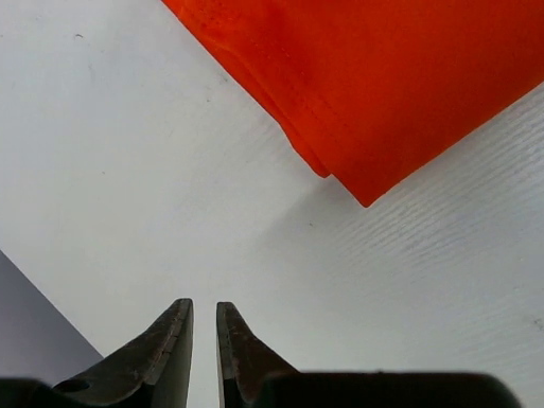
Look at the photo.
The distance separating the bright orange-red soft cloth t-shirt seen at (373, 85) from the fingertips is 0.102m.
